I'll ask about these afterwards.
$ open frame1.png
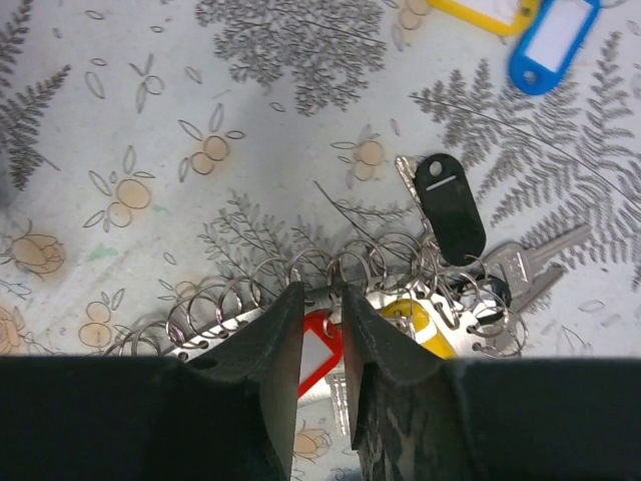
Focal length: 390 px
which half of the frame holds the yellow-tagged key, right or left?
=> right
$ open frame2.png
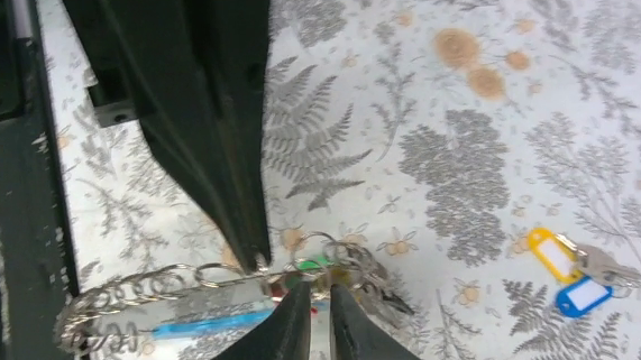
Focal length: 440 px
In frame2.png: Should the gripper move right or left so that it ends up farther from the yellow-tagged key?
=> left
